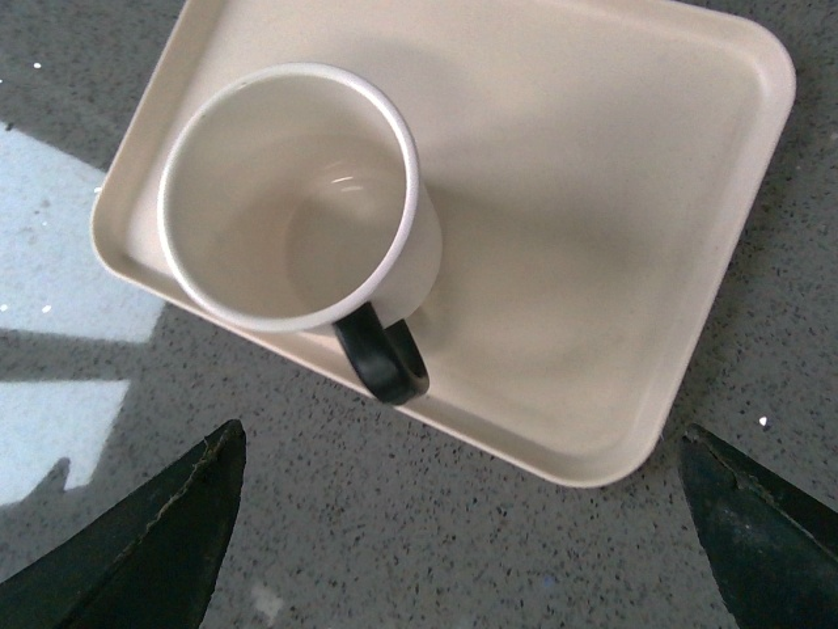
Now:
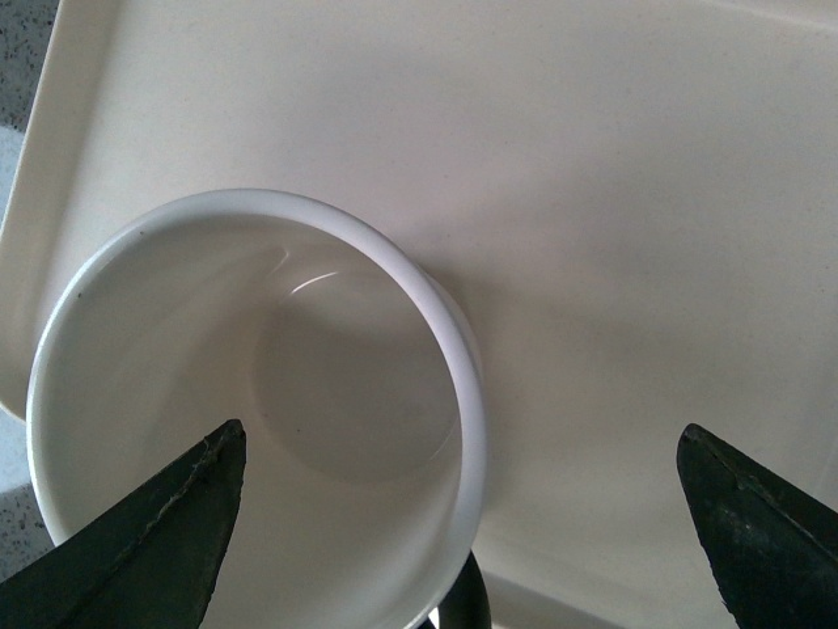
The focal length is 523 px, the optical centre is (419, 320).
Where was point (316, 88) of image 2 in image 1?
[347, 62]
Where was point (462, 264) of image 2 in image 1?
[435, 178]
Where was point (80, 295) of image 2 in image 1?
[200, 113]
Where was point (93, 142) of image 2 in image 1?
[190, 92]
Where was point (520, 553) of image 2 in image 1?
[460, 383]
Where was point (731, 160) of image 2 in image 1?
[621, 116]
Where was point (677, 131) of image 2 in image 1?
[586, 97]
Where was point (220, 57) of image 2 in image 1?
[285, 40]
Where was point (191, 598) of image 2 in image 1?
on the gripper
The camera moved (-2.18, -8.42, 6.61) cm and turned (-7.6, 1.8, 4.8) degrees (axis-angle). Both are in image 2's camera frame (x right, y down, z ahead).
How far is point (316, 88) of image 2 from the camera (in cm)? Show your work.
Match in image 1: (347, 62)
Lens distortion: small
Without the rotation = (347, 62) rotated by (7.6, -1.8, -4.8) degrees = (297, -24)
Disparity in y = -24 - 88 = -112 px
Pixels from centre = -24 - 320 = -344 px
Depth = (focal length × move down - pixels from centre × move ahead) / disparity = (523 × (-8.42) - (-344) × 6.61) / (-112) = (-4403.66 - (-2273.84)) / (-112) = -2129.82 / (-112) = 19.0 cm
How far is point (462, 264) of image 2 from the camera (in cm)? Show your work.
Match in image 1: (435, 178)
Lens distortion: small
Without the rotation = (435, 178) rotated by (7.6, -1.8, -4.8) degrees = (403, 100)
Disparity in y = 100 - 264 = -164 px
Pixels from centre = 100 - 320 = -220 px
Depth = (focal length × move down - pixels from centre × move ahead) / disparity = (523 × (-8.42) - (-220) × 6.61) / (-164) = (-4403.66 - (-1454.2)) / (-164) = -2949.46 / (-164) = 18.0 cm
